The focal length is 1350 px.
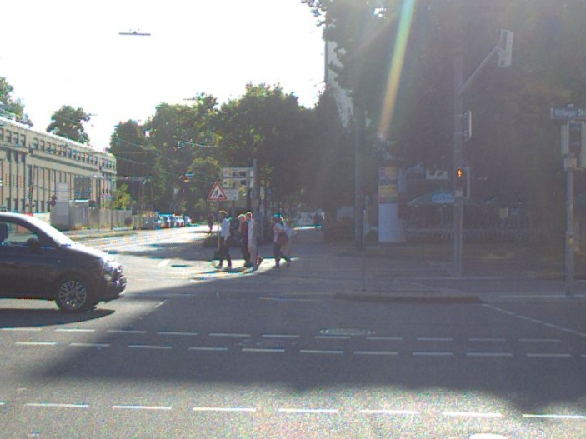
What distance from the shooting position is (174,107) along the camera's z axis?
261 ft

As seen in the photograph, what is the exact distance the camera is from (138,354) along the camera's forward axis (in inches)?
611

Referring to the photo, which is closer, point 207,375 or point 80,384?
point 80,384

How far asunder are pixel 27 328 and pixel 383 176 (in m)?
48.7

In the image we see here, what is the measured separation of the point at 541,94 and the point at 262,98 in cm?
3492

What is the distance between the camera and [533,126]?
4324 centimetres

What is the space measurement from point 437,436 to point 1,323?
10713mm

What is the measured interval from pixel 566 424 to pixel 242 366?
475 centimetres

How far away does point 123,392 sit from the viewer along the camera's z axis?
12292 millimetres

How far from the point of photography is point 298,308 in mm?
22665

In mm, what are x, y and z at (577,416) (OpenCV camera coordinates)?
(2415, 1602, 11333)

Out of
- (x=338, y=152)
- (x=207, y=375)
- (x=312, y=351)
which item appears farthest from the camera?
(x=338, y=152)

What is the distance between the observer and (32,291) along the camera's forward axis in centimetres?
2127

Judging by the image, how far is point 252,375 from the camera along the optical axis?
45.2 ft

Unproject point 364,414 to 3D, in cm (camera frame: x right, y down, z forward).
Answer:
(60, 153, 1112)

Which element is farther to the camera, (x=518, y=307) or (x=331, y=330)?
(x=518, y=307)

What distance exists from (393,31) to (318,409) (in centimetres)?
4036

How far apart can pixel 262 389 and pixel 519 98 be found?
3289 cm

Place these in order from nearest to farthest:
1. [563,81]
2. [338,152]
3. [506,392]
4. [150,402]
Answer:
[150,402] < [506,392] < [563,81] < [338,152]

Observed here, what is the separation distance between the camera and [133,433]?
389 inches

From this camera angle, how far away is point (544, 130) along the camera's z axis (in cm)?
4353

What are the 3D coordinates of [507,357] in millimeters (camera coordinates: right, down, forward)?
(2509, 1546, 15660)

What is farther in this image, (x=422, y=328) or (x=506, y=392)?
(x=422, y=328)
